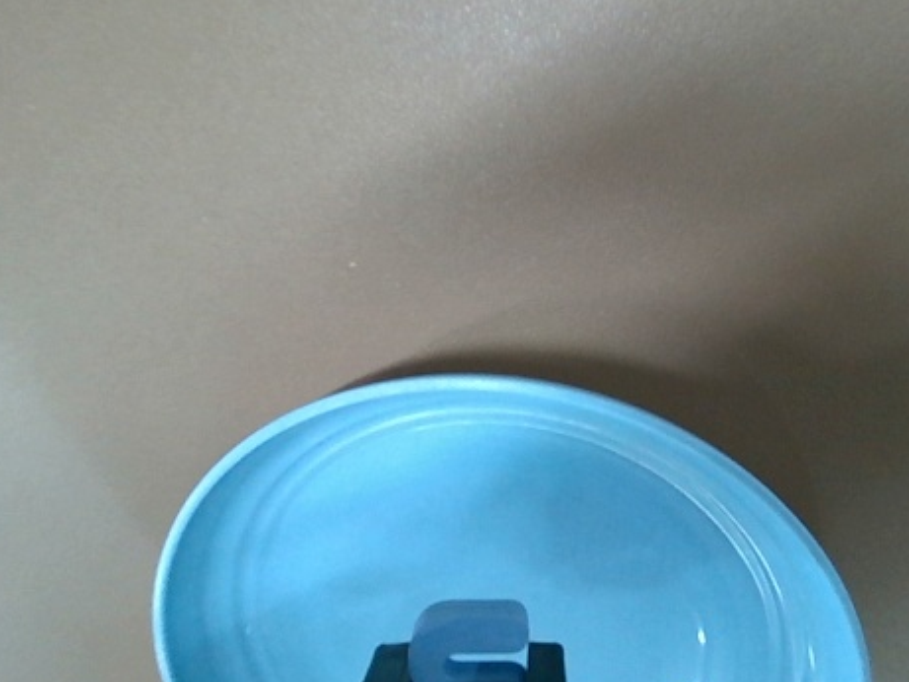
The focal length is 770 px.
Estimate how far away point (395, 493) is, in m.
0.206
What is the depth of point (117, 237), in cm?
19.6
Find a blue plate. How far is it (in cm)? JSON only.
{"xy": [401, 497], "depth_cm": 20.7}
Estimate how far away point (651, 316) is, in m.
0.184
